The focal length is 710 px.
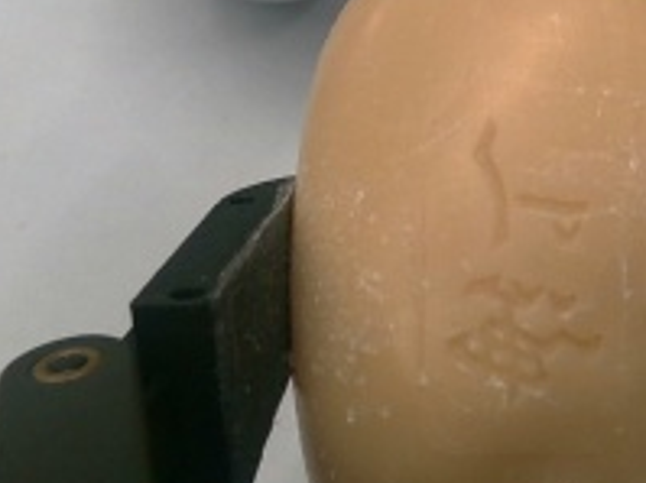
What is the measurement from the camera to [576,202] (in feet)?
0.245

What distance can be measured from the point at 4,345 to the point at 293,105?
0.105 meters

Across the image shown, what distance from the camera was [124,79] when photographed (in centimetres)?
22.8

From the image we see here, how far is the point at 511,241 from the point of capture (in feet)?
0.246

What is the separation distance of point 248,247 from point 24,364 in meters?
0.025

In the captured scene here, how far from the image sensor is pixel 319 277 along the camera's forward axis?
0.086m

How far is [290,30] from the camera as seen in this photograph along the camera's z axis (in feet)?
0.731

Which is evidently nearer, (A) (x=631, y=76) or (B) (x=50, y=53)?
(A) (x=631, y=76)

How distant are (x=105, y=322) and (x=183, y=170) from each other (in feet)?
0.158

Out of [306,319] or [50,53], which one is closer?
[306,319]

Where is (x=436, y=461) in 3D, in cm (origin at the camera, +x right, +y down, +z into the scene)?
(1.2, 2.4, 7.5)

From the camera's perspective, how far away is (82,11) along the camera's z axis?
236mm

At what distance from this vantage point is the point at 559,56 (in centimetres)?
7.9

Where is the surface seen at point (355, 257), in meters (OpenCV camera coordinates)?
(0.004, 0.002, 0.082)

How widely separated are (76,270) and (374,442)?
15.7 centimetres

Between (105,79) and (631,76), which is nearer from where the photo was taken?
(631,76)

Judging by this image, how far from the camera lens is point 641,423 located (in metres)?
0.073

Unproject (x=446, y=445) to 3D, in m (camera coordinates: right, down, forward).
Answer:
(0.013, 0.022, 0.075)

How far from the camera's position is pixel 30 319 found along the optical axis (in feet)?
0.709

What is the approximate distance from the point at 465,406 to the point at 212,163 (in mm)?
156
